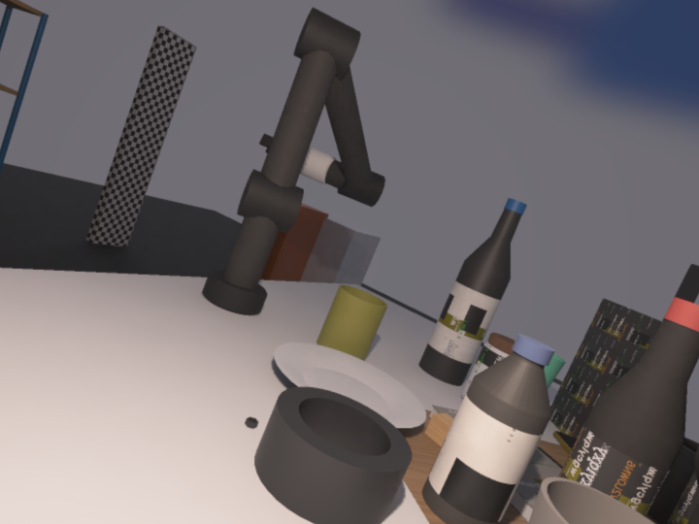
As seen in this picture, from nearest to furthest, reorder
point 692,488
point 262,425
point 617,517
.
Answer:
point 617,517 < point 262,425 < point 692,488

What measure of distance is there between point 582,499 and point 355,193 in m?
0.77

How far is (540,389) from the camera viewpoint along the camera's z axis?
1.290ft

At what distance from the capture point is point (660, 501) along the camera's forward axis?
0.58m

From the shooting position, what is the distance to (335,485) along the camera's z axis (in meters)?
0.33

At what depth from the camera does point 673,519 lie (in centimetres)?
47.4

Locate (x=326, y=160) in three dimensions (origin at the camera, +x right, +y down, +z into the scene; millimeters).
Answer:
(-47, -208, 1012)

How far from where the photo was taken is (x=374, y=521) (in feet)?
1.15

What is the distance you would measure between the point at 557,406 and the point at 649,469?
479mm

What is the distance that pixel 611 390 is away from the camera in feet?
1.26

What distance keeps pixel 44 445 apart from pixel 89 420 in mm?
41

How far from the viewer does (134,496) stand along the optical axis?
0.29 m

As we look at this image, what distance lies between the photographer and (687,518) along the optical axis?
458 mm

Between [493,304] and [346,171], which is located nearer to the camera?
[493,304]

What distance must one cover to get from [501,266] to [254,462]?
0.52 metres

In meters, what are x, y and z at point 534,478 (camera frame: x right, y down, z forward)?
(0.189, 0.221, 0.518)

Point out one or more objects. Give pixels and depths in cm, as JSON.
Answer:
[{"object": "block", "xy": [439, 427], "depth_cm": 54.5}, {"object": "bottle", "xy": [491, 441], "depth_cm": 38.8}, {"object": "box", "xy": [601, 362], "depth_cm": 75.4}]
